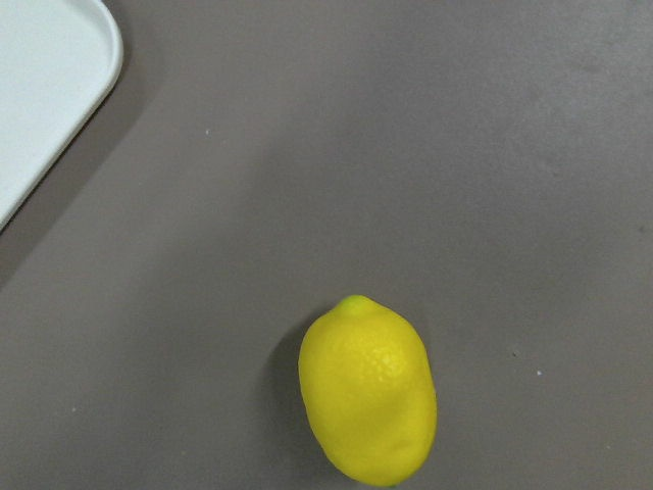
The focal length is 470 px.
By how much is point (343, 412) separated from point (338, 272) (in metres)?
0.081

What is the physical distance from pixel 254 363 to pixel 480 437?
0.133m

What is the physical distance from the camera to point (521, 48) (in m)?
0.255

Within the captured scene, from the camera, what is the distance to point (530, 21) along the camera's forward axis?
254 mm

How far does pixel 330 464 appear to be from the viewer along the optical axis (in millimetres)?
268

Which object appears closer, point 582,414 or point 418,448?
point 418,448

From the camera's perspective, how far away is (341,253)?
0.264 m

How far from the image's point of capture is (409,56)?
0.258 m

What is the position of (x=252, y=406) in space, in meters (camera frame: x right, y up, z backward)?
(-0.043, -0.093, -0.270)

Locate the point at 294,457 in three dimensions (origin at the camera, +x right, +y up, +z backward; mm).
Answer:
(-19, -122, -269)

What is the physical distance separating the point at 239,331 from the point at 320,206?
8.5 centimetres

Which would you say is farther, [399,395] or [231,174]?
[231,174]

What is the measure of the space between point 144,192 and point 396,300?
0.155 meters

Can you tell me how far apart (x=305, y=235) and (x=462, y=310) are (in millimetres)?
97

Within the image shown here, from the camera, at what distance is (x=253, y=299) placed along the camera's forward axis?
0.268m

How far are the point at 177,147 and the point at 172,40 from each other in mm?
60

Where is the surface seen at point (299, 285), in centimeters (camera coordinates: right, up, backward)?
(-1.6, -2.4, -26.6)

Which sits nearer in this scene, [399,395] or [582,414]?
[399,395]

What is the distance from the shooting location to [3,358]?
0.907ft

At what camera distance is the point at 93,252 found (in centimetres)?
27.1

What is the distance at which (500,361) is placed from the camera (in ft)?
0.858
